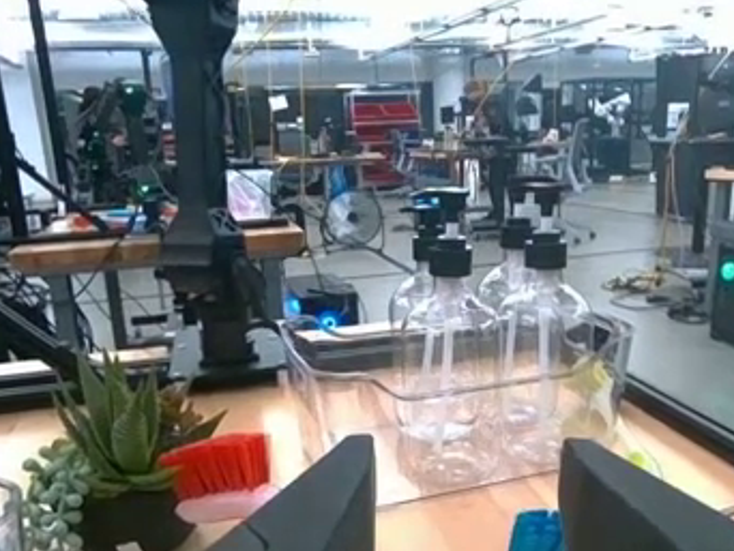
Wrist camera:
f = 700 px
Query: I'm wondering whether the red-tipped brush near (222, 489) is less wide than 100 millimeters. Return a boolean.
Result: true
